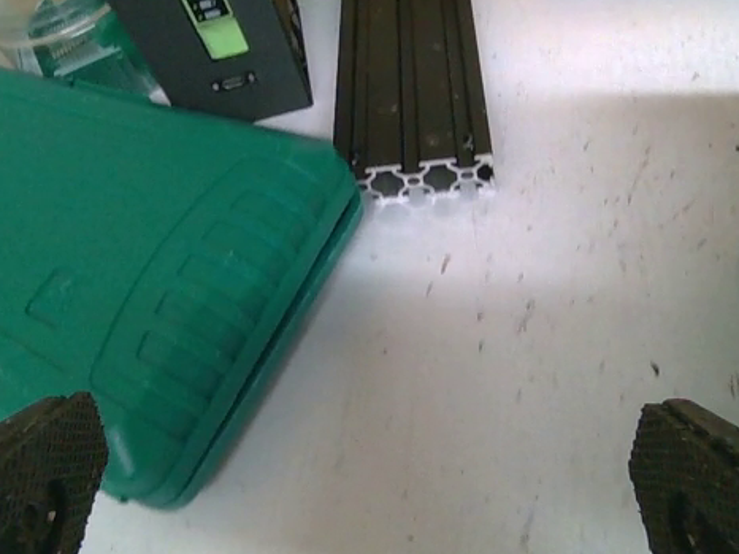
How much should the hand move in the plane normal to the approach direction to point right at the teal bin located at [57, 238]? 0.104m to the left, then 0.022m down
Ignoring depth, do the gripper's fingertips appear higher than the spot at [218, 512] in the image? Yes
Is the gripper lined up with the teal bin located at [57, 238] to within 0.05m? No
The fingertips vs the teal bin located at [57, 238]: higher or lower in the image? Lower
